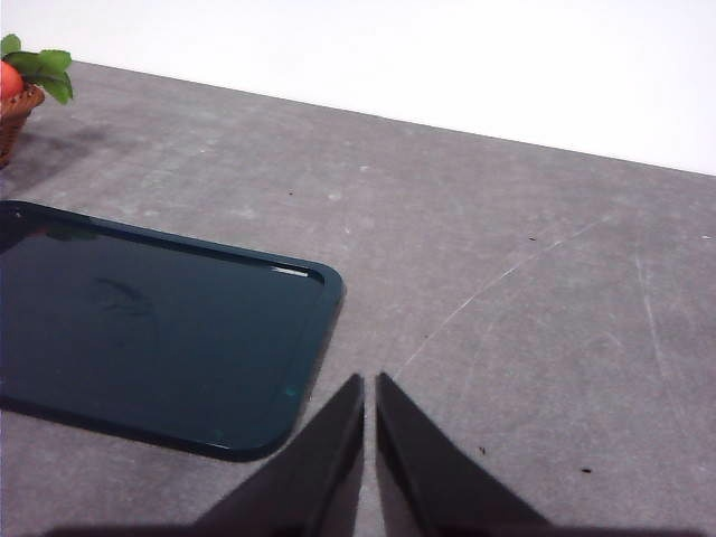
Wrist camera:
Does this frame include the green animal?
no

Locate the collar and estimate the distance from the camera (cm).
collar not found

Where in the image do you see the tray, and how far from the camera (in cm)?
column 147, row 335, 28.7 centimetres

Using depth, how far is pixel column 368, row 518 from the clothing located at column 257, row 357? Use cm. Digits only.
not in the image

